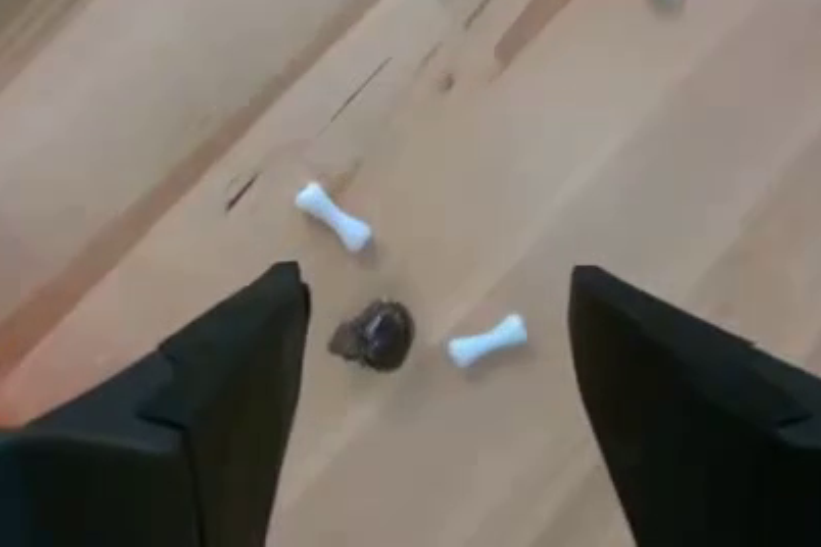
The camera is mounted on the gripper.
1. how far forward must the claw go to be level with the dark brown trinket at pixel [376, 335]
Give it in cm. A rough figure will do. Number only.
7
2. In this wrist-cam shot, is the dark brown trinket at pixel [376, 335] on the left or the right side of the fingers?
left
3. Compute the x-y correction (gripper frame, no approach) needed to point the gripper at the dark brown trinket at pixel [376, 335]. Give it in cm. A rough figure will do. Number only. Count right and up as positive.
-1, -5
